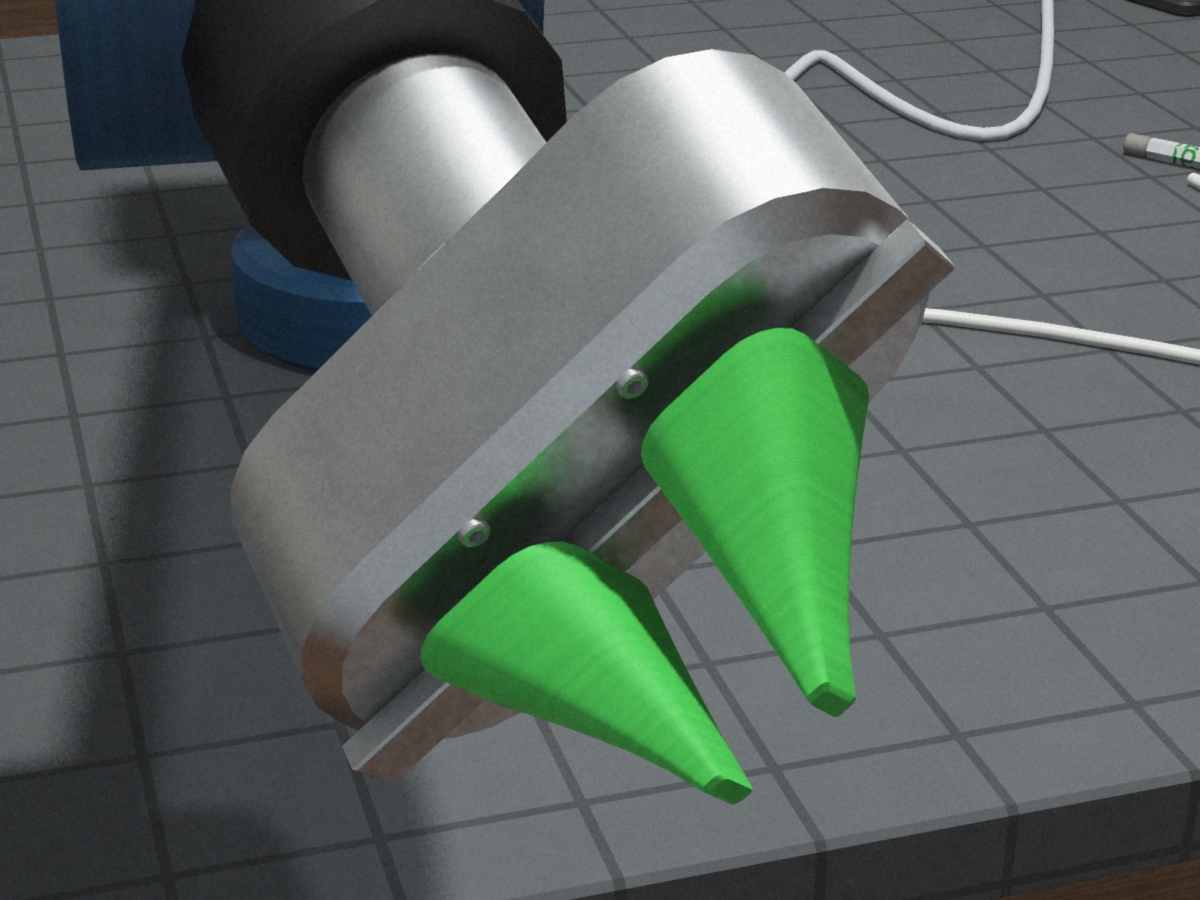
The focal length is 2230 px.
Quick one: depth of point (860,79)?
A: 1083 mm
B: 2207 mm
C: 1546 mm

A: 1083 mm

Camera-to-point (411,312) range?
A: 93 mm
B: 182 mm
C: 47 mm
D: 357 mm

D: 357 mm

Quick one: depth of point (310,281)?
A: 1594 mm
B: 784 mm
C: 386 mm

B: 784 mm

quick q: point (676,330) under 200 mm from the cam?
A: Yes
B: No

B: No

How far is point (729,378) from me, looking through this camera?
A: 328 mm
B: 539 mm

A: 328 mm

Of the two, point (157,25) and point (860,241), which is closest to the camera?
A: point (157,25)
B: point (860,241)

B: point (860,241)

